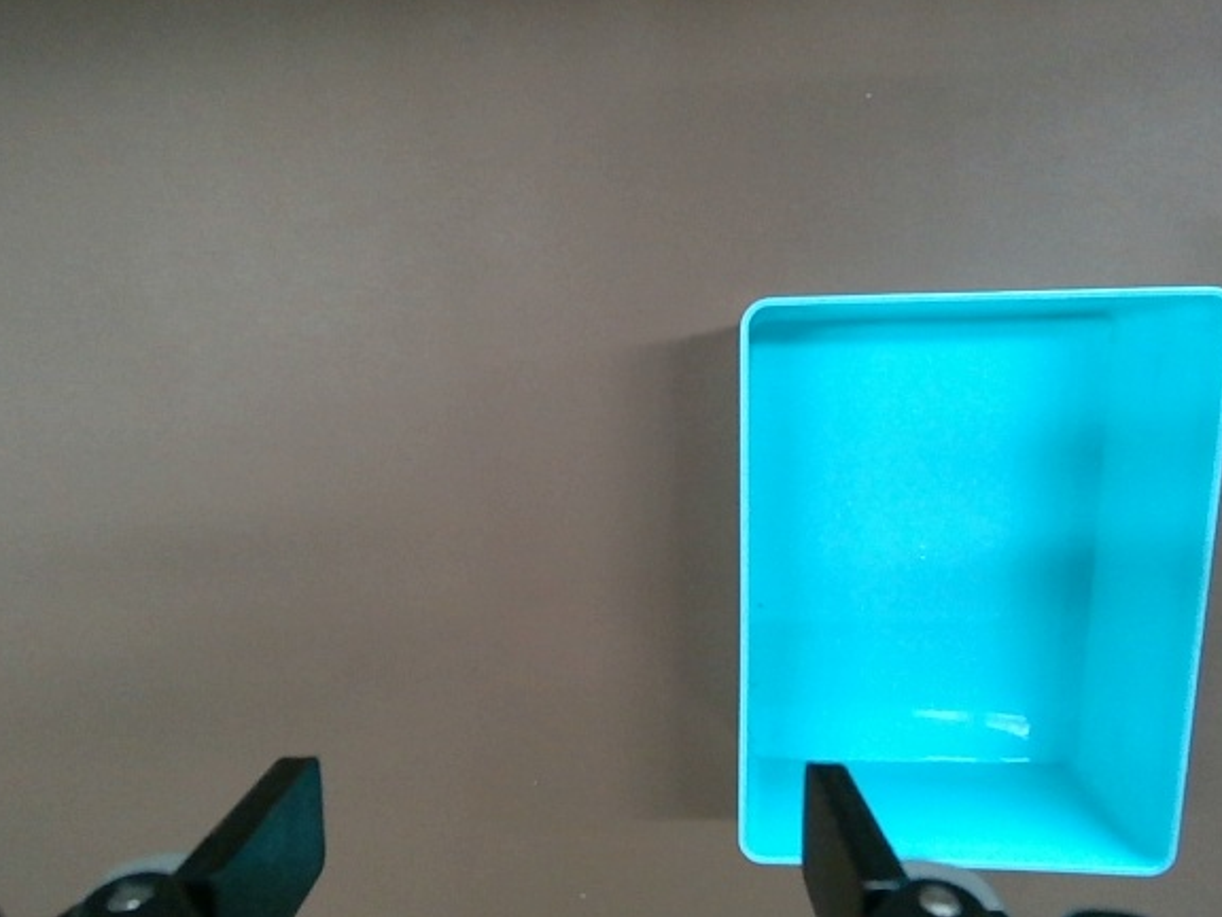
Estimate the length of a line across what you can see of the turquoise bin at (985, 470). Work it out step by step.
Actual span ≈ 25.4 cm
Opposite edges: (742, 578), (1207, 580)
Apparent span = sqrt((1207 - 742)^2 + (580 - 578)^2) = 465 px
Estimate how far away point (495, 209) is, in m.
0.516
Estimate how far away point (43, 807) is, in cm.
62.4
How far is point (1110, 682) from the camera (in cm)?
50.1
